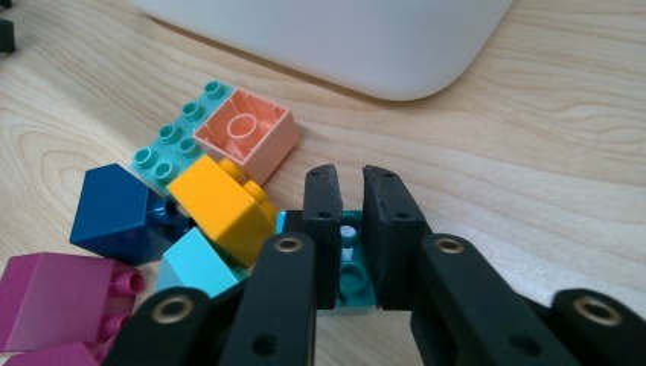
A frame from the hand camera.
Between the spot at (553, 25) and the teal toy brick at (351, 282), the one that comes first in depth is the teal toy brick at (351, 282).
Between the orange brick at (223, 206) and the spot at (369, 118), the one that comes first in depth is the orange brick at (223, 206).
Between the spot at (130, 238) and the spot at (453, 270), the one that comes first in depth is the spot at (453, 270).
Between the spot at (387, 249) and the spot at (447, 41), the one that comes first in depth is the spot at (387, 249).
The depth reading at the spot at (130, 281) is 131 mm.
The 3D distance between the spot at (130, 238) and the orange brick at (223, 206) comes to 39 mm.
